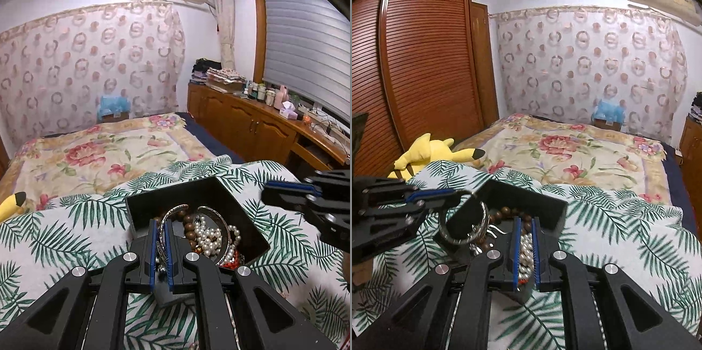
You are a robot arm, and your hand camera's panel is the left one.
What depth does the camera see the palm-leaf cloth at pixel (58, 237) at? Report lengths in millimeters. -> 186 mm
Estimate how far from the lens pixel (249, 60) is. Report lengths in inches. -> 56.2 in
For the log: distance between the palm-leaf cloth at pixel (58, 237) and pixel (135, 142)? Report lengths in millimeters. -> 876 mm
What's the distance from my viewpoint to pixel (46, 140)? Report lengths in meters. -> 0.956 m
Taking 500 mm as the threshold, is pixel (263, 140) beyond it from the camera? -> yep
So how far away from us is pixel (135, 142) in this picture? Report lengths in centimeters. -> 100.8 cm
